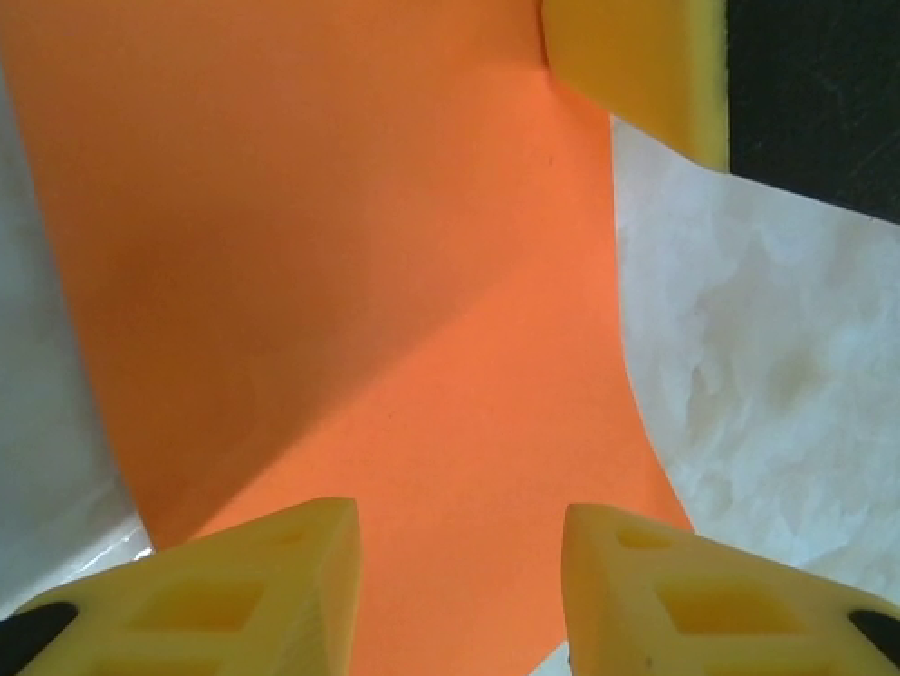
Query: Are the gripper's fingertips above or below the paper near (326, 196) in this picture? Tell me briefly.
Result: In the picture, the gripper's fingertips are below the paper near (326, 196).
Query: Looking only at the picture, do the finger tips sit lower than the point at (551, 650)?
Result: No.
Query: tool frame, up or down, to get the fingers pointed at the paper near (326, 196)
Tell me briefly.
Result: The gripper should go up.
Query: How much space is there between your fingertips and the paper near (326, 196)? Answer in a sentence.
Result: The straight-line distance between the gripper tips and the paper is 5.3 centimetres.
